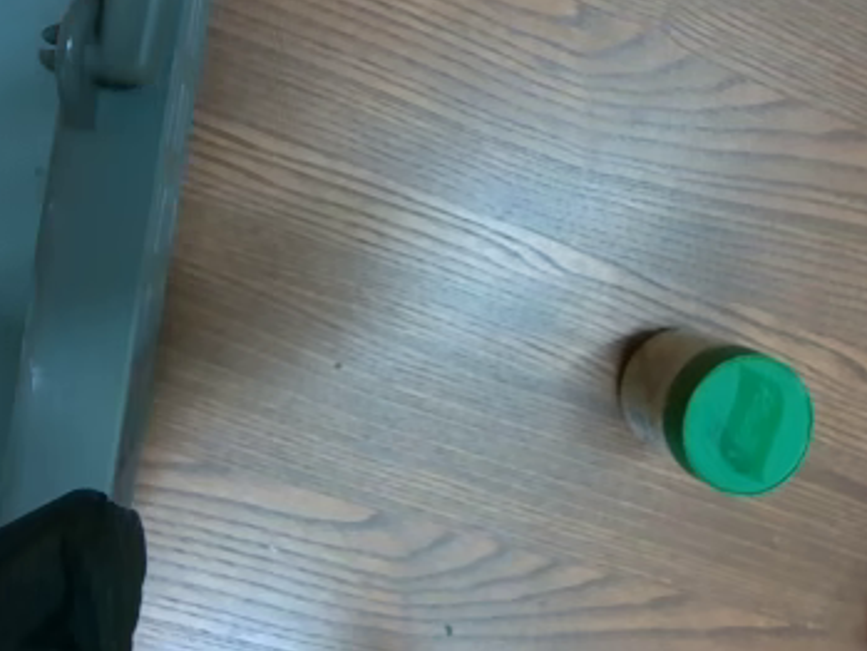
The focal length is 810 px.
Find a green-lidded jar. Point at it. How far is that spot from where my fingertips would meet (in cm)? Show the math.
Where the fingertips would meet: pixel (508, 541), depth: about 9.5 cm
Green-lidded jar: pixel (719, 406), depth: about 36.1 cm
Forward = object depth - fingertip depth = 36.1 - 9.5 = 26.6 cm
Right of the fingertips: about 9.2 cm
Down from the fingertips: about 3.4 cm
Distance = sqrt(forward^2 + right^2 + down^2) = sqrt(26.6^2 + 9.2^2 + 3.4^2) = 28.4 cm
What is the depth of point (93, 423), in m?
0.132
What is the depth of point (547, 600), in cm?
43.8
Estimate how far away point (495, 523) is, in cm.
42.9
